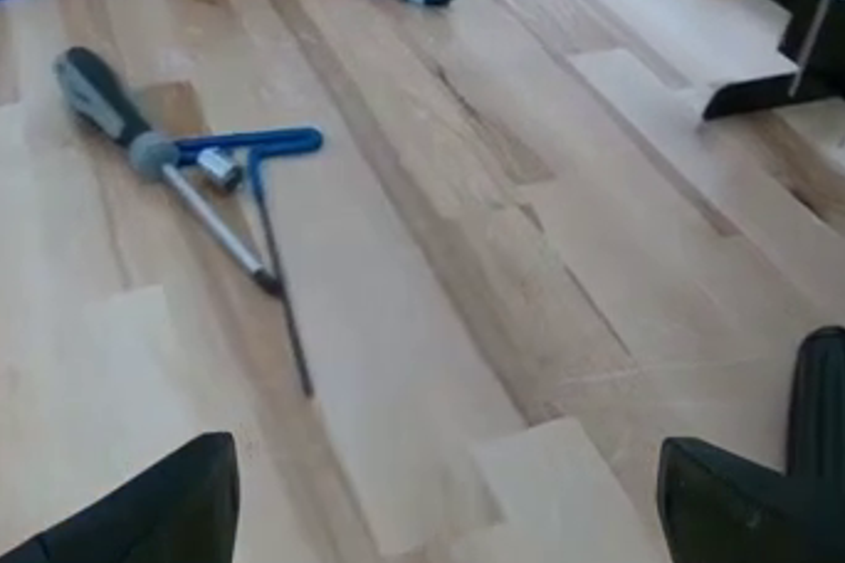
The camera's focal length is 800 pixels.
Could you work out how far sideways the hand has to go to line up with the grey-and-black screwdriver at [161, 146]? -> 4.6 inches left
Up or down, and how much, to bring the fingers in line with the grey-and-black screwdriver at [161, 146] in the wrist camera picture? -> 0.3 inches up
Does the TCP fall short of the grey-and-black screwdriver at [161, 146] after 8 inches along its heading? True or false? -> true
